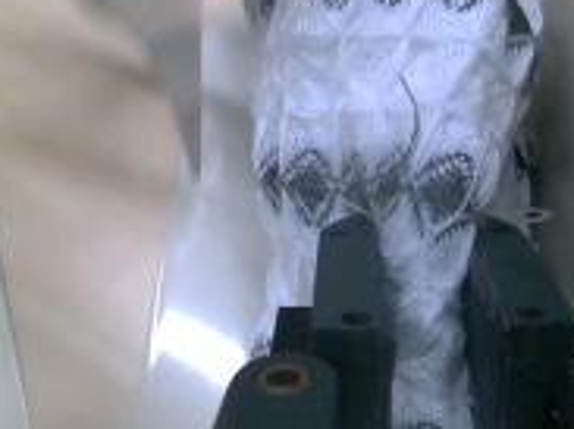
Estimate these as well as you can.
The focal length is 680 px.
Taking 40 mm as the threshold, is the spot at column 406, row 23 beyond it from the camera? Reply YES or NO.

YES

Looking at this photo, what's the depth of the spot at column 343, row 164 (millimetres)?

97 mm

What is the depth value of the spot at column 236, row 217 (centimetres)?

17.3 cm

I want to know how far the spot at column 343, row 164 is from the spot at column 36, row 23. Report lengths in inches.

6.2 in

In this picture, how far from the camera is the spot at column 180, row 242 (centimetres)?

17.1 cm

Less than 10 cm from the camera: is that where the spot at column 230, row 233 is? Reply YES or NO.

NO

